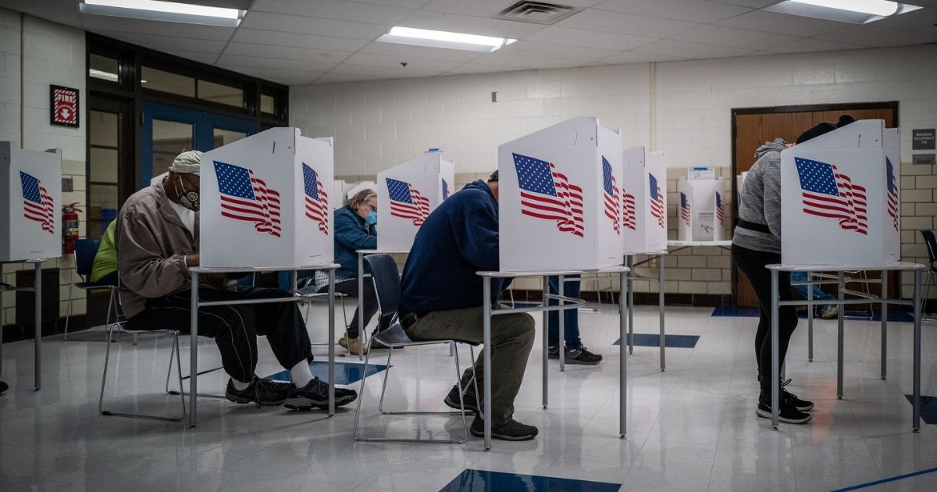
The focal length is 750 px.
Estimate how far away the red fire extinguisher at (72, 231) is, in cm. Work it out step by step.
Edges: (72, 202), (72, 253)
Physical span ≈ 38.5 cm
Span in the image = 253 - 202 = 51 px
Distance = focal length * physical span / span in the image = 750 * 38.5 / 51 = 566.2 cm
